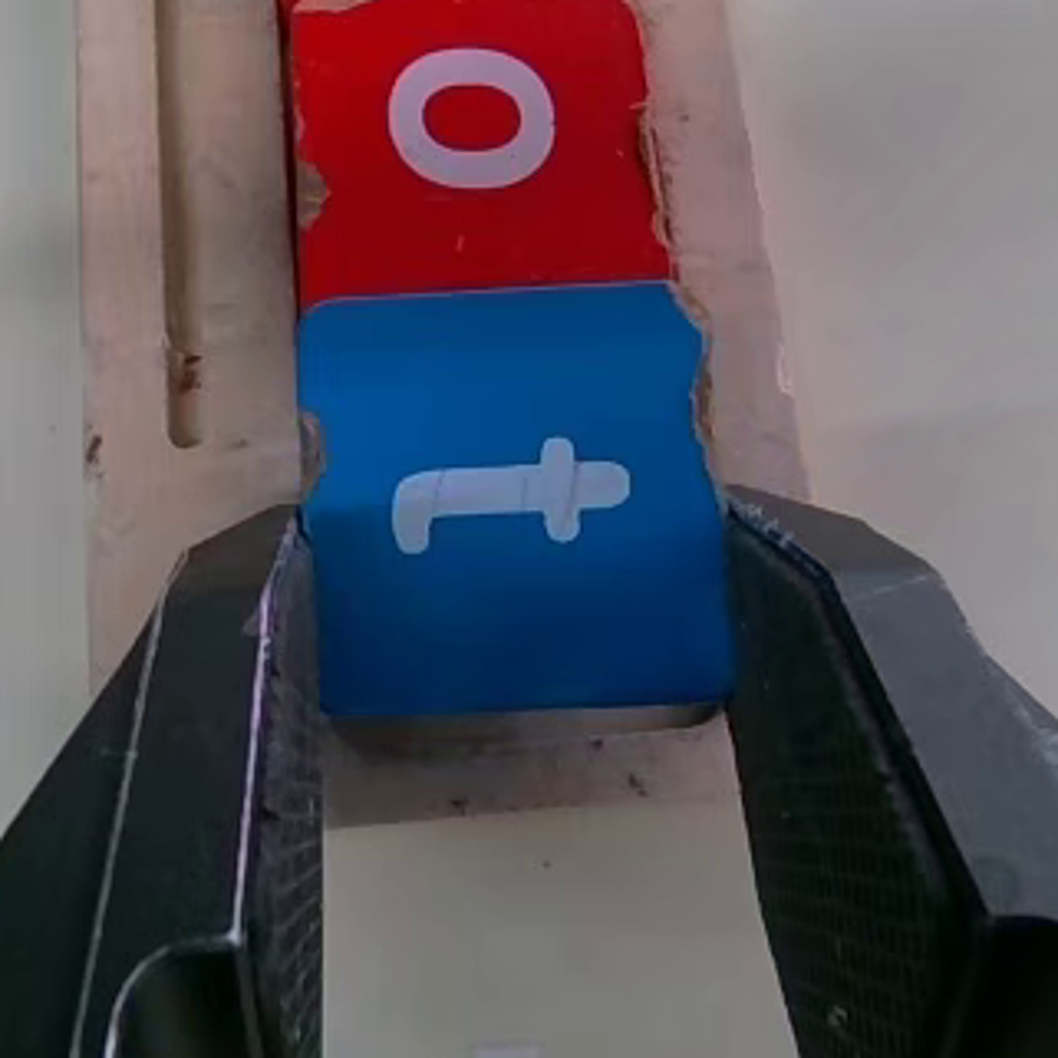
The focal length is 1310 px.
Input: Please work out how wide the blue block seen at x=548, y=575 is.
Output: 3 centimetres
Input: how far away is the blue block seen at x=548, y=575 from the camera in this shot
Output: 9 centimetres
